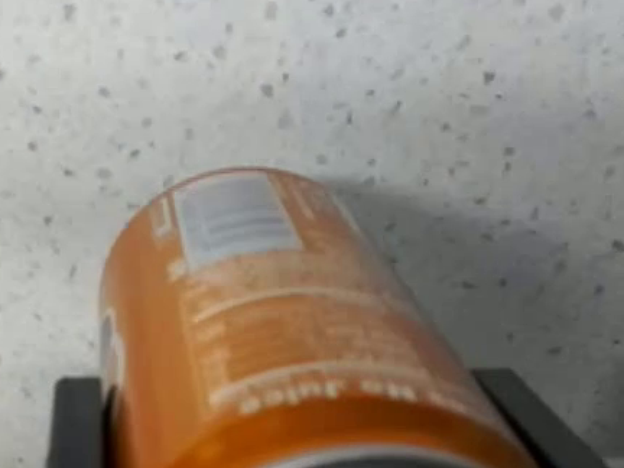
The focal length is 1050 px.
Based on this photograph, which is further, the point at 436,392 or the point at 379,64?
the point at 379,64

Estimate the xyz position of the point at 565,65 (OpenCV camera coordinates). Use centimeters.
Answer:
(5.0, -3.4, 23.6)

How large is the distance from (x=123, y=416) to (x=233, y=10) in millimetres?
105

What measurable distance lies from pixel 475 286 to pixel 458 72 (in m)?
0.05

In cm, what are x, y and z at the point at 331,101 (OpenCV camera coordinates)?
(0.3, -2.8, 23.3)

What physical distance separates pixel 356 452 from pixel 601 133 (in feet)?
0.45

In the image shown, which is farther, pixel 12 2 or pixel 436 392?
pixel 12 2

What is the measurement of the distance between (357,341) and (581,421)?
0.14 metres

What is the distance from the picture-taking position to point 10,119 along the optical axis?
0.23 metres

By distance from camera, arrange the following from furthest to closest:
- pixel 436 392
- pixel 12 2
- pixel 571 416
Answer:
pixel 571 416
pixel 12 2
pixel 436 392

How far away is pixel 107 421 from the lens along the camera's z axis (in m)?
0.16

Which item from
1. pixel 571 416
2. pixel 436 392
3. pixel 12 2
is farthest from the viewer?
pixel 571 416

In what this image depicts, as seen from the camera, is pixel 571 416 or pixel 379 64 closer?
pixel 379 64

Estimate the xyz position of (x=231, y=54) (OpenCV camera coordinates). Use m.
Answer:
(-0.017, -0.038, 0.227)

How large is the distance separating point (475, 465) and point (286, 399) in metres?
0.02

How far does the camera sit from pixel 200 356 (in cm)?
14.4

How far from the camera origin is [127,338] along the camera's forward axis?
0.538 feet

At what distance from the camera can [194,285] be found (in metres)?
0.16

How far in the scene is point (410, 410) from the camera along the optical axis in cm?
13.1

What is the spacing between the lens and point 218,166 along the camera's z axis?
235 millimetres

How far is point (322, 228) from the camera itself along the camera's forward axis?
18.0 centimetres

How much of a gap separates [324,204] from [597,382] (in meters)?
0.10

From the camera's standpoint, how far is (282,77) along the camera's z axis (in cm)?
23.0
